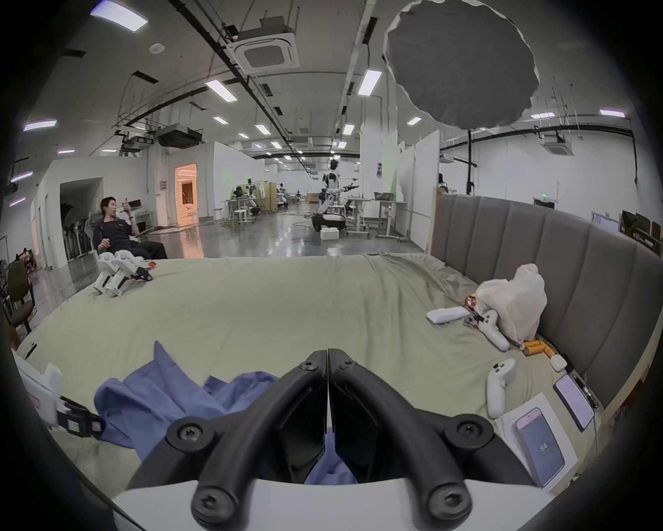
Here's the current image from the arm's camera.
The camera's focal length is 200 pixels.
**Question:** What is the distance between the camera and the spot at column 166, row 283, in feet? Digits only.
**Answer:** 2.1

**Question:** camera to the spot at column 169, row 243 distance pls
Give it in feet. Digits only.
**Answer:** 11.8

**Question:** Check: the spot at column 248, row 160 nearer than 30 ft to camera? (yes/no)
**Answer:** Yes

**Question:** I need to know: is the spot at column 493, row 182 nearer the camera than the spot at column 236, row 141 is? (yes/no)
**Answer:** Yes

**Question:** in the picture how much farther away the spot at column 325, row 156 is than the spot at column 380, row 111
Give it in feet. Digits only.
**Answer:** 5.8

